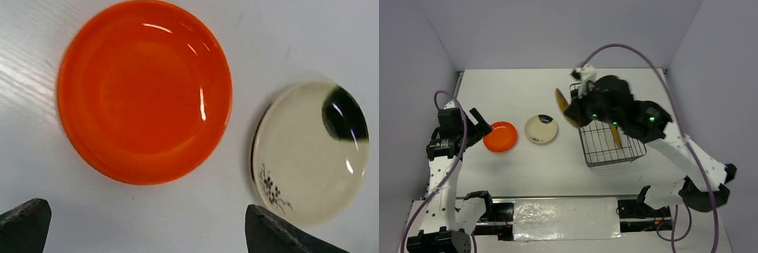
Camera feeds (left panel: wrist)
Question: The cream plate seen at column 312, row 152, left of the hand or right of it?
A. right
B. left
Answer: A

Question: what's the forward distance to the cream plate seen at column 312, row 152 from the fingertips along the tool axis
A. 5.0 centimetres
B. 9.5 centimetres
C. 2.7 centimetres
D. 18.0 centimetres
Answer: D

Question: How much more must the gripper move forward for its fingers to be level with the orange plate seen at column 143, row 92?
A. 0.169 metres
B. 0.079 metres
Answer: A

